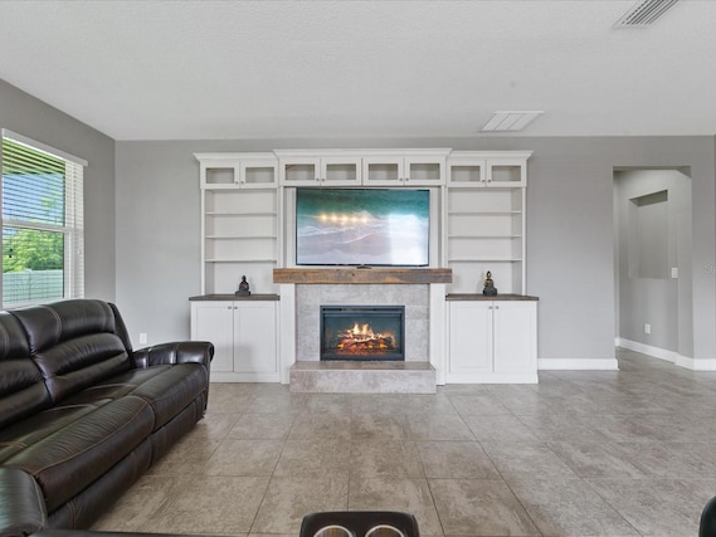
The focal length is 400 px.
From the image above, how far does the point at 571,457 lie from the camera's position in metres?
2.51

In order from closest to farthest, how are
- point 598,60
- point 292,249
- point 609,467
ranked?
point 609,467, point 598,60, point 292,249

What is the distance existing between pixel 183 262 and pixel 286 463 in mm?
3155

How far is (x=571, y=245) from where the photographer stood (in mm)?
4763

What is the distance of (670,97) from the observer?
3701 mm

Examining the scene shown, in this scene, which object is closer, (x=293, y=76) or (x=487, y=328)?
(x=293, y=76)

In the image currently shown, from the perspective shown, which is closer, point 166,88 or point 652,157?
point 166,88

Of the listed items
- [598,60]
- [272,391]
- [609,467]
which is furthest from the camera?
[272,391]

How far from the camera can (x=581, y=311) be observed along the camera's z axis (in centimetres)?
475

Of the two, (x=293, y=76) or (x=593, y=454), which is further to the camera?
(x=293, y=76)

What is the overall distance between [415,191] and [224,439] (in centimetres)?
314

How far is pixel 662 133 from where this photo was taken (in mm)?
4718

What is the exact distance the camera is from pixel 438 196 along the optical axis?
15.3 feet

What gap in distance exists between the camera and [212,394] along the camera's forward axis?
12.5ft

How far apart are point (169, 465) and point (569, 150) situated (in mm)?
5070

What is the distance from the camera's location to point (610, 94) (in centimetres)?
362

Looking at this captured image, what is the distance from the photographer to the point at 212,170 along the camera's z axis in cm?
475

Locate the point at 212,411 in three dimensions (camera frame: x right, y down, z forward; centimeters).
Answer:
(-124, 121, 331)

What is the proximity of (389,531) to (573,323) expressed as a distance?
14.3 ft

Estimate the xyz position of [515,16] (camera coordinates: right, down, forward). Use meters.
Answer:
(0.98, -1.56, 2.48)

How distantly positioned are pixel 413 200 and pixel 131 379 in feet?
10.6

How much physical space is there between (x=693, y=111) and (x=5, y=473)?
580 cm

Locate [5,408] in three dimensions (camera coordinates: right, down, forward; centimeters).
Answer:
(-172, 68, 189)
